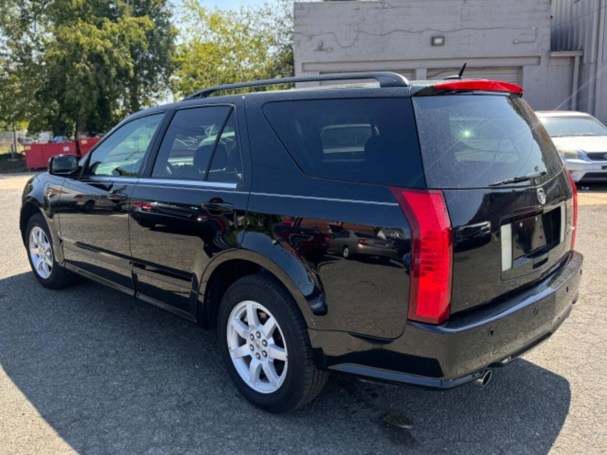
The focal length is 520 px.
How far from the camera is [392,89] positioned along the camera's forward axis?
259 cm

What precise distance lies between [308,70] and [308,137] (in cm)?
1438

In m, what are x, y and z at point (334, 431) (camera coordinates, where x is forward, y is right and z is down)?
(2.87, 0.17, 1.11)

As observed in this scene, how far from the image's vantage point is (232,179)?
3.15 m

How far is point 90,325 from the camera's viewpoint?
436 cm

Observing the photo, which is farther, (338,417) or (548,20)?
(548,20)

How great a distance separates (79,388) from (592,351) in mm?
3457

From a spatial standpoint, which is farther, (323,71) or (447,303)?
(323,71)

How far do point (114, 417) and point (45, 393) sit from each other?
60 centimetres

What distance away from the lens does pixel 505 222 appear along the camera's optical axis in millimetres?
2526

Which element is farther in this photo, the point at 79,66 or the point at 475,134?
the point at 79,66

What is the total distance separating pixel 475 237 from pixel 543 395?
4.49ft

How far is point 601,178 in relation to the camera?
10.4 meters

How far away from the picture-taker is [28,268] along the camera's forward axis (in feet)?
20.0

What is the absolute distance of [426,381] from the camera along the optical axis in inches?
94.8

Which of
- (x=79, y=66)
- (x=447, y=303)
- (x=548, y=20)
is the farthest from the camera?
(x=79, y=66)

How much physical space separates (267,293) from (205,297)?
615 millimetres

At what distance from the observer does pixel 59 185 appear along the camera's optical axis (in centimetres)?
476

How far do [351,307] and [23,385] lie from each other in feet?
7.60

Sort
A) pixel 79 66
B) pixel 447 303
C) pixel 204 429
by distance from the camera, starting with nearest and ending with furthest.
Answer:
pixel 447 303 < pixel 204 429 < pixel 79 66

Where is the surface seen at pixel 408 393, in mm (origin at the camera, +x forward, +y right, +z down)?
(3253, 646, 1023)

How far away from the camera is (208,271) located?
3.20 m

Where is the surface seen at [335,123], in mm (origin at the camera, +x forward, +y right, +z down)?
(2820, 172, -560)
